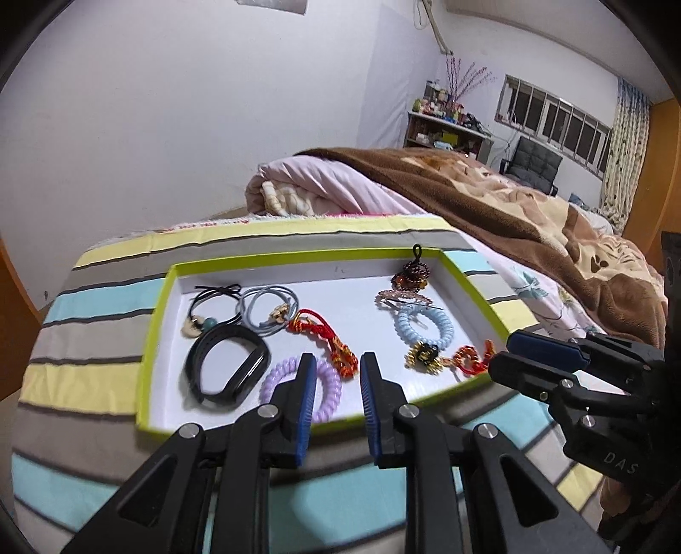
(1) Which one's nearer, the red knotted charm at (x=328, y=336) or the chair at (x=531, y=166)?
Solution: the red knotted charm
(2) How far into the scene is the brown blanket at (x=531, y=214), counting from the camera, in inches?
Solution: 25.8in
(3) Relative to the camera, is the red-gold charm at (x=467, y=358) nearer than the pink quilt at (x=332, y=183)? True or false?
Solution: true
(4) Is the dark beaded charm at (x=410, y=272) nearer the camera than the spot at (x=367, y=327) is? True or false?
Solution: false
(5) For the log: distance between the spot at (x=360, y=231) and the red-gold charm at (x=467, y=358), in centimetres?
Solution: 21.4cm
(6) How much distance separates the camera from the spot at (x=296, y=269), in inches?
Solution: 9.6in
